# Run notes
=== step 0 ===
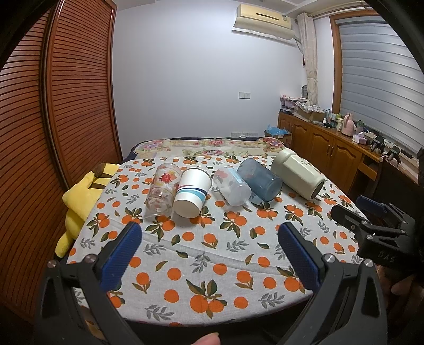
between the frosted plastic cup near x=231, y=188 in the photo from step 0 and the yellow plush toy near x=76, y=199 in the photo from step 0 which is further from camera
Probably the yellow plush toy.
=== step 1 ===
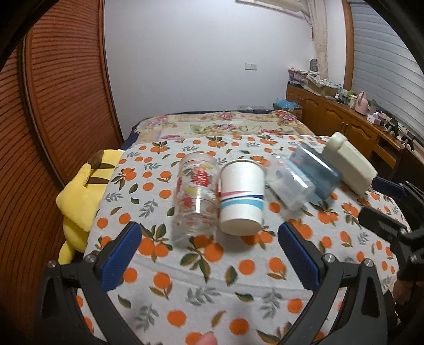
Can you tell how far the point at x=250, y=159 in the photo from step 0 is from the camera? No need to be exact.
0.4m, roughly.
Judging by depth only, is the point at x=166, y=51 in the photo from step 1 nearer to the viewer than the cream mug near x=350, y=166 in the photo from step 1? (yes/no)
no
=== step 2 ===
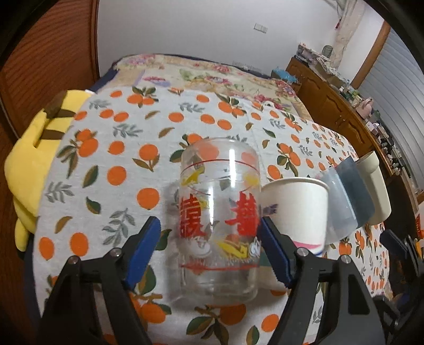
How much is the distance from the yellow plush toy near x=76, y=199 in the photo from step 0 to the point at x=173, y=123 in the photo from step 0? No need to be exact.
Just about 2.0m.
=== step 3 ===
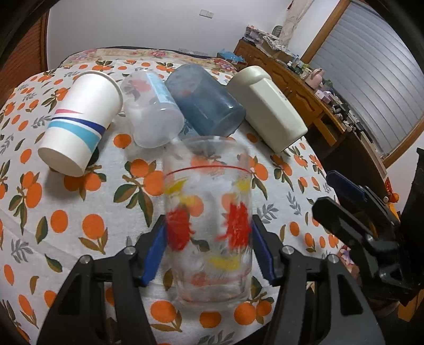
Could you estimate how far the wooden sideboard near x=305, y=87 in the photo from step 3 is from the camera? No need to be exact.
It's roughly 1.1m from the lens.
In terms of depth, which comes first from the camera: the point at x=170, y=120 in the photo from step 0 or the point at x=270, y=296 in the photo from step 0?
The point at x=270, y=296 in the photo from step 0 is nearer.
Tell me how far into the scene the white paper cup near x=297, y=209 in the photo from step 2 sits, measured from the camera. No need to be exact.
0.1m or so.
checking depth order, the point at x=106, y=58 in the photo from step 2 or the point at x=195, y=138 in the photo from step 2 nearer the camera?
Should be the point at x=195, y=138 in the photo from step 2.
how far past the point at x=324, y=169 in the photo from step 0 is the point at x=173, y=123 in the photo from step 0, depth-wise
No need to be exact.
Just about 0.7m.
